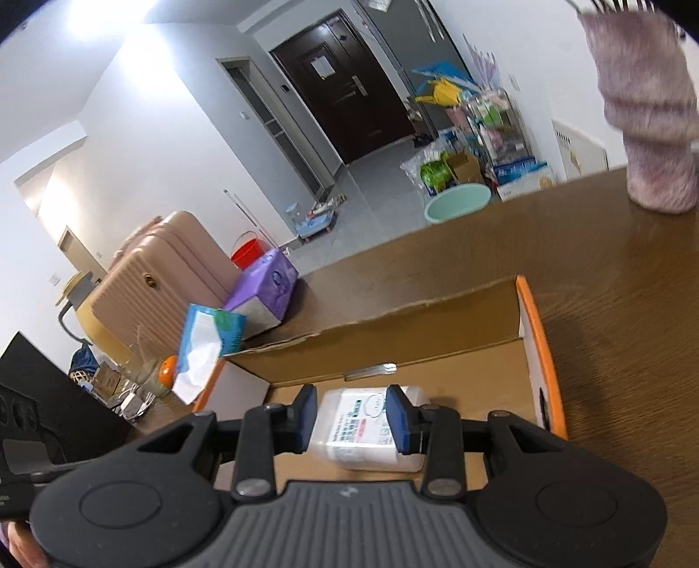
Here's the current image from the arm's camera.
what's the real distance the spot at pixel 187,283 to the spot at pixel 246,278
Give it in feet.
0.3
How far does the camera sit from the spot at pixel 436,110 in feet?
7.4
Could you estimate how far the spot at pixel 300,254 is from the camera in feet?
9.3
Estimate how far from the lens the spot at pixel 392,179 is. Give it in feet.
10.1
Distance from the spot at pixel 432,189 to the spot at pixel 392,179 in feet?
3.2
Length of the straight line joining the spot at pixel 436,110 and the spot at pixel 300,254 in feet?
5.8
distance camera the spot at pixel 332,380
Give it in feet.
1.1
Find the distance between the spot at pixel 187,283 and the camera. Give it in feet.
1.5
